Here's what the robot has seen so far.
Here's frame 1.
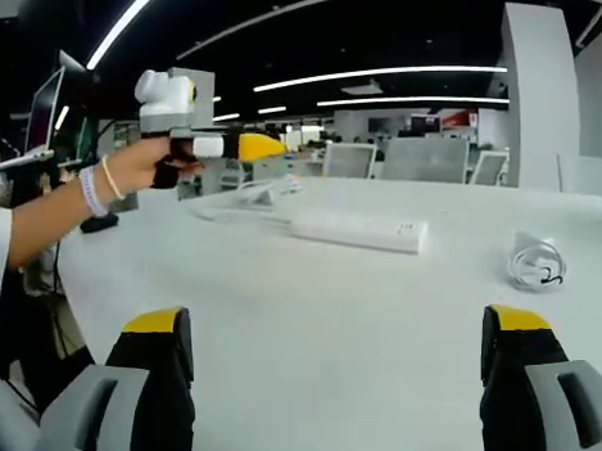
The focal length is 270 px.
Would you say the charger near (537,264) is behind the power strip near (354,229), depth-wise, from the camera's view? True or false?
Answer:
False
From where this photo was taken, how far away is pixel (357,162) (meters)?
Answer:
Roughly 1.99 meters
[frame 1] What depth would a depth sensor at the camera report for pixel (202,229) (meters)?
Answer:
Roughly 0.47 meters
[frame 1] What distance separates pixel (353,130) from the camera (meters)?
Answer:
Roughly 4.45 meters
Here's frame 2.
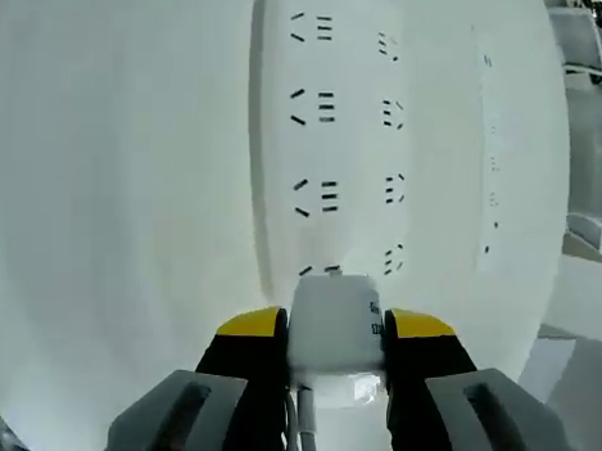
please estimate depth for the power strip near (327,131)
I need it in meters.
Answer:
Roughly 0.12 meters
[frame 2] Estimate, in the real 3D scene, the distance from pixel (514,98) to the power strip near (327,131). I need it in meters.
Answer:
Roughly 0.32 meters
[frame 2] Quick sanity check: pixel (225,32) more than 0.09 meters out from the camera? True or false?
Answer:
True
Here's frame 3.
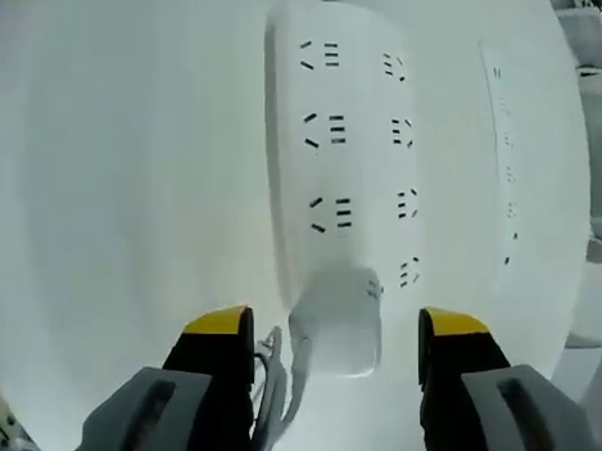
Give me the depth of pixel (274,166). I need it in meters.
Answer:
Roughly 0.15 meters
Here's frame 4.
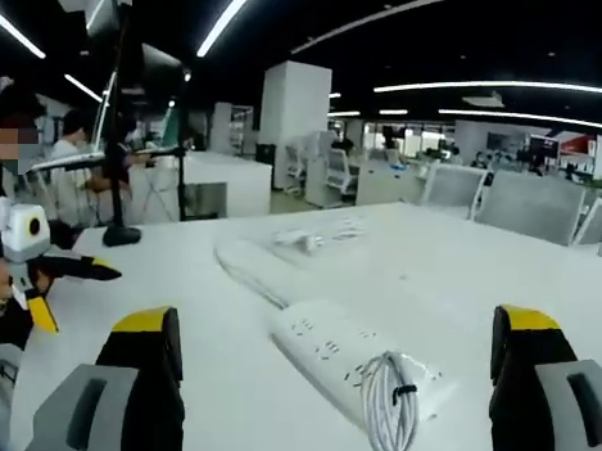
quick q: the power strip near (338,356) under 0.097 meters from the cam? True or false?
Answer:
False
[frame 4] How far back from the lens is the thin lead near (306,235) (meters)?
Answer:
Roughly 0.57 meters
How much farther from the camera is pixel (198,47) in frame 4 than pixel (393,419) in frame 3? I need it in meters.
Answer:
3.45 meters
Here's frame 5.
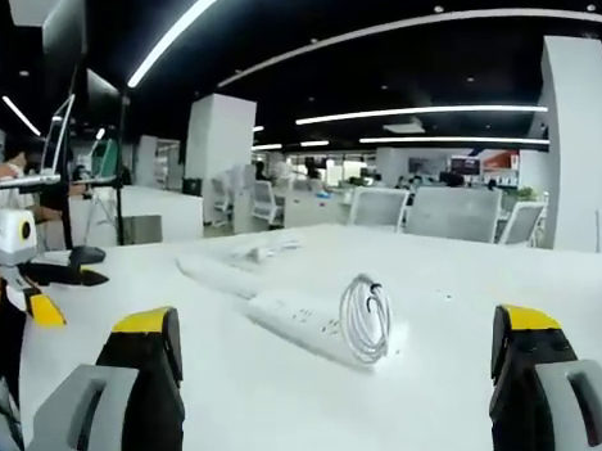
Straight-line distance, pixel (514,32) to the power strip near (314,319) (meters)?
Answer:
Roughly 3.02 meters
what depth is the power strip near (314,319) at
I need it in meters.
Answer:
Roughly 0.31 meters
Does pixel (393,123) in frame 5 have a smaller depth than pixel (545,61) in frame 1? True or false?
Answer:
False
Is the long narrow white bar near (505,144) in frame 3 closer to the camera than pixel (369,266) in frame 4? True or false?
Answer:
True
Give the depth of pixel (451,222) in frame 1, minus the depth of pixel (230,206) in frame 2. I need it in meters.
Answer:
0.30 meters
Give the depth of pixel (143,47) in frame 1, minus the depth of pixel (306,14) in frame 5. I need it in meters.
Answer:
0.94 meters
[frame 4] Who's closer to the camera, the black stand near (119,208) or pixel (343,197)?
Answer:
The black stand near (119,208)
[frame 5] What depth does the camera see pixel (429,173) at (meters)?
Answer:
Roughly 4.03 meters
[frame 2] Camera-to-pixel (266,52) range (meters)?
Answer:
Roughly 0.12 meters
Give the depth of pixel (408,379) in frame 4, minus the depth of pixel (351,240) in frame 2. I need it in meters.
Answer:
-0.03 meters
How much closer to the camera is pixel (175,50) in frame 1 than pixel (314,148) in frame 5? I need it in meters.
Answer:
1.36 meters
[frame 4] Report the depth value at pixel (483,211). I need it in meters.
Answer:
Roughly 0.96 meters
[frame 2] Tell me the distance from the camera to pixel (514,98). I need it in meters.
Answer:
Roughly 0.25 meters
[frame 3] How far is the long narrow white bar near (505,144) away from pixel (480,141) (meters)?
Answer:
Roughly 0.05 meters
